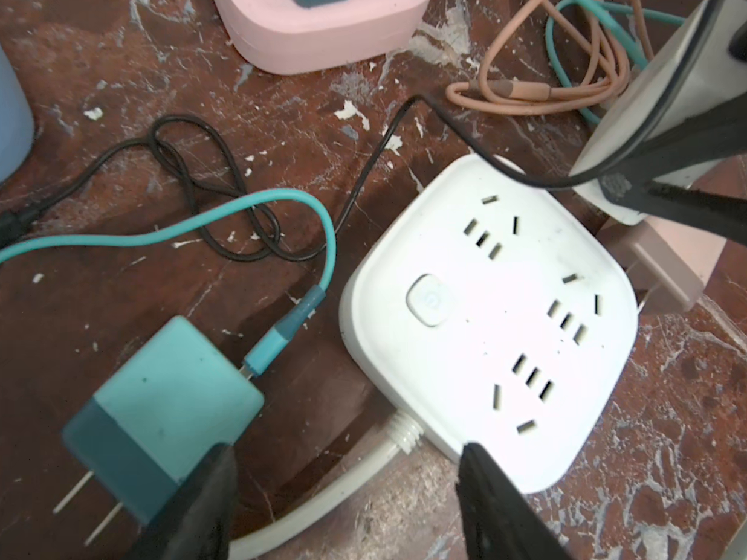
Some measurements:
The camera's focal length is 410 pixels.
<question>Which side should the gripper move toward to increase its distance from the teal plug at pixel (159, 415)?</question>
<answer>right</answer>
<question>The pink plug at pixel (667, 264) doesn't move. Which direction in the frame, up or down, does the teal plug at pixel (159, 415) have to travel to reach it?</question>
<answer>up</answer>
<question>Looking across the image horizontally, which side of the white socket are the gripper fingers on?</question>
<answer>left</answer>
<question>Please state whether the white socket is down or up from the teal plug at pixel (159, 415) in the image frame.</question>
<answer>up</answer>
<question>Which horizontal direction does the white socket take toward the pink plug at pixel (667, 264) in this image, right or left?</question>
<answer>right</answer>
